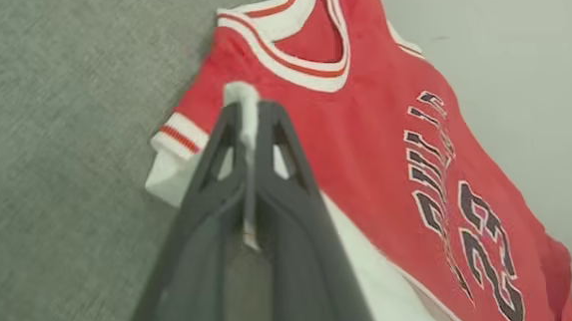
distance camera the point at x=42, y=244
Tell me briefly. Looks like 13.9 centimetres.
From this vantage point, how far off is the point at x=107, y=106? Tell me briefly. Around 16.7 centimetres.
Estimate the distance from the camera to the point at x=20, y=320. Tell me briefly. Estimated at 13.1 centimetres.
Which is more close to camera, the point at x=32, y=213 or the point at x=420, y=185? Tell me briefly. Looks like the point at x=32, y=213.
